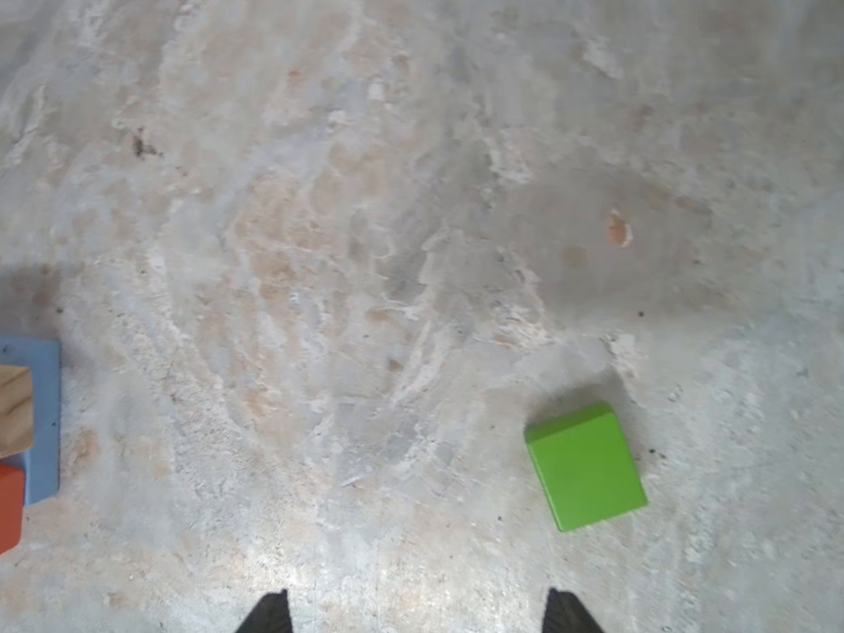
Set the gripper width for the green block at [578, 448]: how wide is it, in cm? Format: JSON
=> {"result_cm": 2.9}
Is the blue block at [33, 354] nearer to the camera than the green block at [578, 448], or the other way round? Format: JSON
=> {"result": "green block"}
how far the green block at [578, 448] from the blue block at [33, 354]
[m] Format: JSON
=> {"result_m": 0.204}
